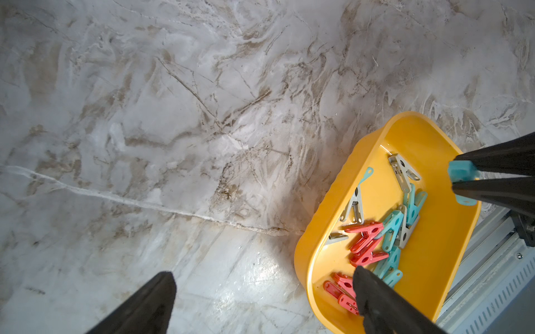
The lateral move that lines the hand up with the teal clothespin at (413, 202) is 21.6cm right.
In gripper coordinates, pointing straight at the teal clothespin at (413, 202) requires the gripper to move down.
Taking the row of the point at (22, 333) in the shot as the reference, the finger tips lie above it.
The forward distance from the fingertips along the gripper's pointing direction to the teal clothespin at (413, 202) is 16.2cm.
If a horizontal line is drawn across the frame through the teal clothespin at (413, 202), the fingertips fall below it.
